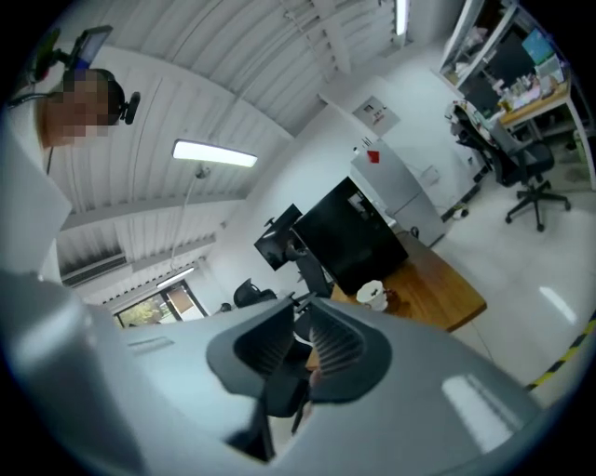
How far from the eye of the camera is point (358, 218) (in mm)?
583

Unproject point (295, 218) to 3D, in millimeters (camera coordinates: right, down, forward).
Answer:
(-67, -236, 2232)

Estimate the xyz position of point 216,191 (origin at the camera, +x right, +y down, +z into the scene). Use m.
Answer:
(-1.604, -0.802, 2.406)

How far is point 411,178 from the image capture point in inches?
53.40

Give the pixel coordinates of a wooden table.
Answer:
(437, 286)

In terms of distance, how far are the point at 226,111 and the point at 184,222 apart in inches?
89.17

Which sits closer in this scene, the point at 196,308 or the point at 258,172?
the point at 258,172

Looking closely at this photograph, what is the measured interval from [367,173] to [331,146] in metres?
0.945

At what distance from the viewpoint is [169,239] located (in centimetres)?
240.1

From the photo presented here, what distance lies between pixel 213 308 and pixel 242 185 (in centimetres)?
417.6

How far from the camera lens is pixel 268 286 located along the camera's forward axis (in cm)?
328.4

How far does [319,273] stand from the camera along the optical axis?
4.128 ft

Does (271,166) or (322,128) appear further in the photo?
(271,166)

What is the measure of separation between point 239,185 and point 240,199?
0.331 m

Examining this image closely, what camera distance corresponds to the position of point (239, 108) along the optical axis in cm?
124.5

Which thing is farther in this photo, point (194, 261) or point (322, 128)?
point (194, 261)

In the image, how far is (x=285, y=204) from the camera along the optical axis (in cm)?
264.0

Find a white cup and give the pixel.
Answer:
[371,296]

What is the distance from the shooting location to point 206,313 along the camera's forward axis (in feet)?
12.830
